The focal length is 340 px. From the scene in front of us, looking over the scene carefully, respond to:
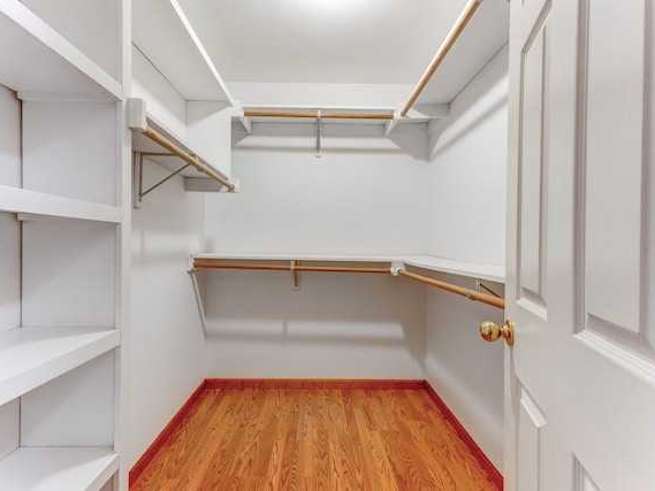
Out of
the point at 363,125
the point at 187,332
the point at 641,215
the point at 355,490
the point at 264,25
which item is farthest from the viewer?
the point at 363,125

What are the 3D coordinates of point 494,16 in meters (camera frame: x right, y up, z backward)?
(0.65, 0.90, -1.35)

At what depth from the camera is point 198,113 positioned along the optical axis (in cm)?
194

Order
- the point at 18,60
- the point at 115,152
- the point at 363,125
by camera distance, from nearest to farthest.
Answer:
the point at 18,60 → the point at 115,152 → the point at 363,125

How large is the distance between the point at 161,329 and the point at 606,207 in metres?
1.82

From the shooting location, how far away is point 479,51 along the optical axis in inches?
62.0

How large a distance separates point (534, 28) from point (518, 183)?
293 mm

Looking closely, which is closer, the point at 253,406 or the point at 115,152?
the point at 115,152

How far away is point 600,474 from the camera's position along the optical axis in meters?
0.43

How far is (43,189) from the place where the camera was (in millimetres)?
734

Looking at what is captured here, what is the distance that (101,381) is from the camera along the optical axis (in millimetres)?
748

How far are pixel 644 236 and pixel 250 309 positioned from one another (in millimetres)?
2282

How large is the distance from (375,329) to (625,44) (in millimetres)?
2219

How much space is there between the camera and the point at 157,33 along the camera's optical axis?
1.33 m

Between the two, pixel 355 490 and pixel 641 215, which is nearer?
pixel 641 215

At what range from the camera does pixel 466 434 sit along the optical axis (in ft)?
5.81

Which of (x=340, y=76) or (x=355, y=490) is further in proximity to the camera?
(x=340, y=76)

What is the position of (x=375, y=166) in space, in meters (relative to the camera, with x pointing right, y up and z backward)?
(0.35, 0.57, -2.45)

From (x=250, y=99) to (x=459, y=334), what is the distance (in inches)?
80.0

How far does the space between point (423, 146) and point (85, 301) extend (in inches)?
89.9

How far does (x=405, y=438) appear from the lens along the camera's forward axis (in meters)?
1.80

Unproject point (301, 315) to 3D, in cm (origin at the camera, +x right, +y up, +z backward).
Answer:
(-19, -51, -243)

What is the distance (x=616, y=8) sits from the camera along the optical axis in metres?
0.41
